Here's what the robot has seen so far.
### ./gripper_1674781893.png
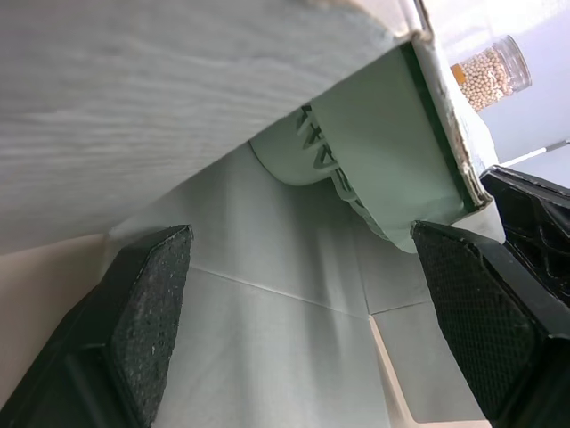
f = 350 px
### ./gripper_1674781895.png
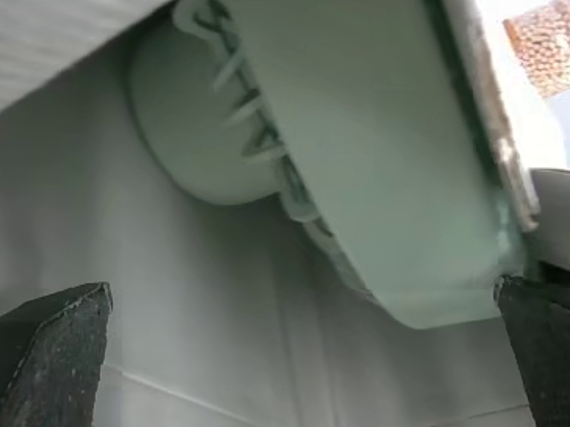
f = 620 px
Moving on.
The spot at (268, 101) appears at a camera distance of 3.2 inches.
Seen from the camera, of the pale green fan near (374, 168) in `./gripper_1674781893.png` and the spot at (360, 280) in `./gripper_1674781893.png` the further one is the spot at (360, 280) in `./gripper_1674781893.png`.
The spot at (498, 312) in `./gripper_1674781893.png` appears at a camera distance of 2.5 inches.
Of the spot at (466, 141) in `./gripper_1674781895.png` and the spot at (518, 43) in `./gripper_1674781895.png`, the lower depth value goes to the spot at (466, 141) in `./gripper_1674781895.png`.
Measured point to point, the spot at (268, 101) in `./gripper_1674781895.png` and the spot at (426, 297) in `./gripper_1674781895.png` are 1.6 inches apart.
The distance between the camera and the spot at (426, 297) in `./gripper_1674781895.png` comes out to 3.9 inches.
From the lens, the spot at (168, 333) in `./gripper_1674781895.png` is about 5.3 inches away.
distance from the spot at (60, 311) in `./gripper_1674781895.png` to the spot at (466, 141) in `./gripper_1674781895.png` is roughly 2.2 inches
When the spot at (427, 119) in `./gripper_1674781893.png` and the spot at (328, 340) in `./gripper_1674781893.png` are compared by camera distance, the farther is the spot at (328, 340) in `./gripper_1674781893.png`.
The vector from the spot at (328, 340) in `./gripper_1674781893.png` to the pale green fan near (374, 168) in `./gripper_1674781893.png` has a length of 3.7 inches.
